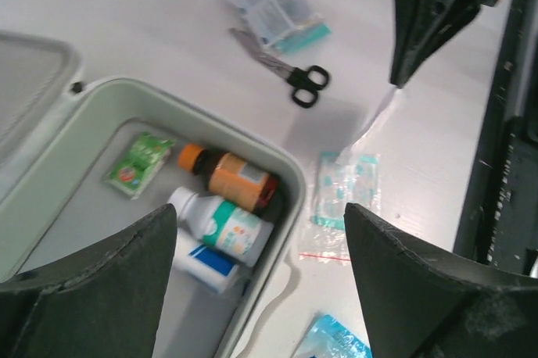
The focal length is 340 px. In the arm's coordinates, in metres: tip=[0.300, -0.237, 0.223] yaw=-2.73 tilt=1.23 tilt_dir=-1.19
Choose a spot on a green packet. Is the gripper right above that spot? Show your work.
Green packet: pixel (132, 173)
Spot straight below the gripper: (248, 254)
Gap right in the picture ≈ -0.116 m
Gap up in the picture ≈ 0.080 m
Picture right, in the arm's axes = (cos(yaw), sin(yaw)) = (cos(-2.73), sin(-2.73)) = (-0.916, -0.400)
Picture up, in the arm's axes = (-sin(yaw), cos(yaw)) = (0.400, -0.916)
Move = gap right × picture right + gap up × picture up = -0.116 × (-0.916, -0.400) + 0.080 × (0.400, -0.916) = (0.138, -0.027) m
Target = tip + move = (0.300, -0.237) + (0.138, -0.027) = (0.438, -0.264) m
Length of the move = √(0.138² + (-0.027)²) = 0.141 m
Lined up (within 0.02 m)? 0.141 ≥ 0.02, so no
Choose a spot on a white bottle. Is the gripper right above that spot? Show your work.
White bottle: pixel (229, 229)
Spot straight below the gripper: (248, 254)
Gap right in the picture ≈ -0.017 m
Gap up in the picture ≈ 0.022 m
Picture right, in the arm's axes = (cos(yaw), sin(yaw)) = (cos(-2.73), sin(-2.73)) = (-0.916, -0.400)
Picture up, in the arm's axes = (-sin(yaw), cos(yaw)) = (0.400, -0.916)
Move = gap right × picture right + gap up × picture up = -0.017 × (-0.916, -0.400) + 0.022 × (0.400, -0.916) = (0.024, -0.013) m
Target = tip + move = (0.300, -0.237) + (0.024, -0.013) = (0.324, -0.250) m
Length of the move = √(0.024² + (-0.013)²) = 0.027 m
Lined up (within 0.02 m)? 0.027 ≥ 0.02, so no
